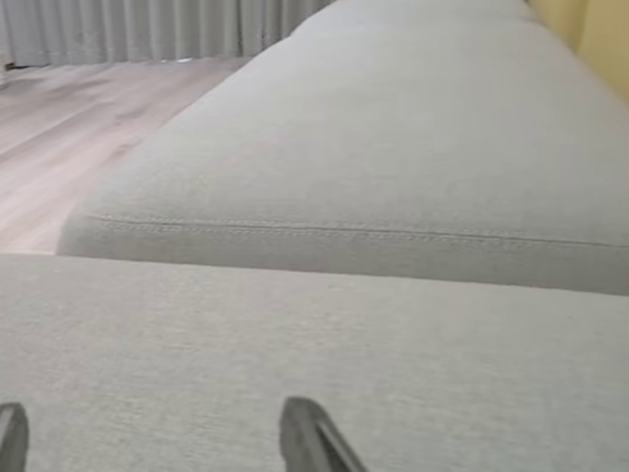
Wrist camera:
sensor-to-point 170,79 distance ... 3.21 meters
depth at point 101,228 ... 0.56 meters
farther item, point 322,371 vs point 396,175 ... Point 396,175
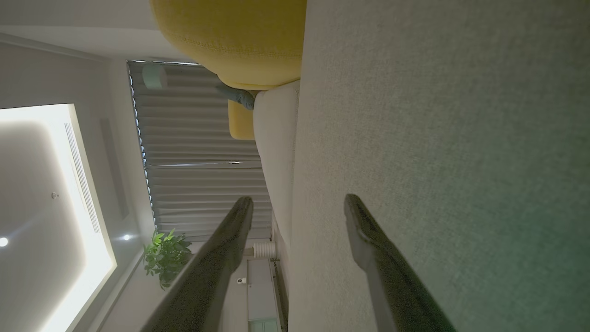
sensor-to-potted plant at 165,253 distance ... 3.35 meters
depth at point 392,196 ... 0.15 meters
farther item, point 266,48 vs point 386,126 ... Point 266,48
